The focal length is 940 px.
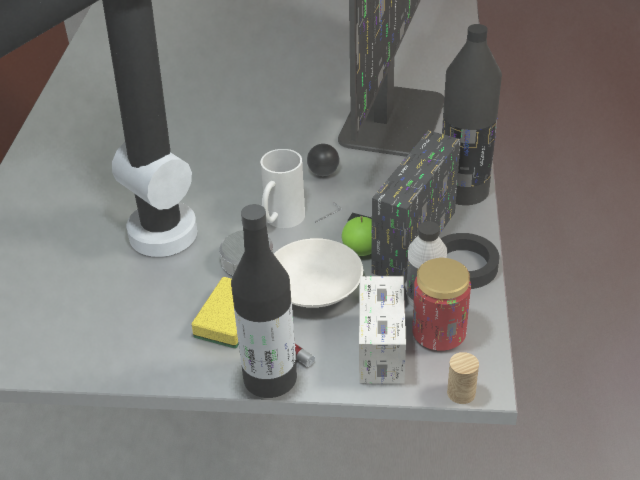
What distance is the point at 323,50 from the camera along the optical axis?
2.017 m

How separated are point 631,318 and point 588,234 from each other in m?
0.376

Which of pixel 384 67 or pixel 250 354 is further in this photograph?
pixel 384 67

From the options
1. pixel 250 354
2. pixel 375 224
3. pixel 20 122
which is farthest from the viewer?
pixel 20 122

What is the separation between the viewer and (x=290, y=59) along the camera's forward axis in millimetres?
1993

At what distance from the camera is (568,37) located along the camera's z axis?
3.928m

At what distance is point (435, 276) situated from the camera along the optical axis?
4.248ft

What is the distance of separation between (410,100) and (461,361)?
2.397ft

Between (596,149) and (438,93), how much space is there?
1.643 m

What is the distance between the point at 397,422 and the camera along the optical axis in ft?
7.984

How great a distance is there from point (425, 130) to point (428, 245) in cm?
46.8

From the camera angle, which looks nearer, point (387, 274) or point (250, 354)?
point (250, 354)

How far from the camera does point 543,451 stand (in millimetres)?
2350

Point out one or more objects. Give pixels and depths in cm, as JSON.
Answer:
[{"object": "monitor", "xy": [369, 68], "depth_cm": 150.5}]

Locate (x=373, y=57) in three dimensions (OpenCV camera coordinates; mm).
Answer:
(87, -297, 1521)

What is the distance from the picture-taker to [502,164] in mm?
3268

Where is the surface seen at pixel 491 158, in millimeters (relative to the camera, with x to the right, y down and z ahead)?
(286, -136, 1562)

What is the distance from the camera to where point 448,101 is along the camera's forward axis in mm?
1493
